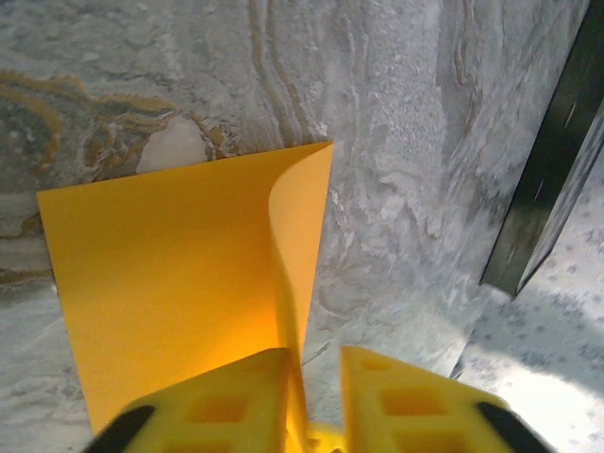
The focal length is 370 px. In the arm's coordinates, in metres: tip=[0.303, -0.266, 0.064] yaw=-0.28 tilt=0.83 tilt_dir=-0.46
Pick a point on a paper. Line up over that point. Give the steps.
Paper: at (171, 274)
Where the gripper would land: (211, 285)
Gap right in the image ≈ -0.010 m
Gap up in the image ≈ 0.010 m
Image right, in the arm's axes = (cos(yaw), sin(yaw)) = (cos(-0.28), sin(-0.28)) = (0.961, -0.276)
Image up, in the arm's axes = (-sin(yaw), cos(yaw)) = (0.276, 0.961)
Move = gap right × image right + gap up × image up = -0.010 × (0.961, -0.276) + 0.010 × (0.276, 0.961) = (-0.007, 0.012) m
Target = tip + move = (0.303, -0.266) + (-0.007, 0.012) = (0.296, -0.254) m
Length of the move = √((-0.007)² + 0.012²) = 0.014 m
Lined up to begin with (within 0.02 m)? 0.014 < 0.02, so yes
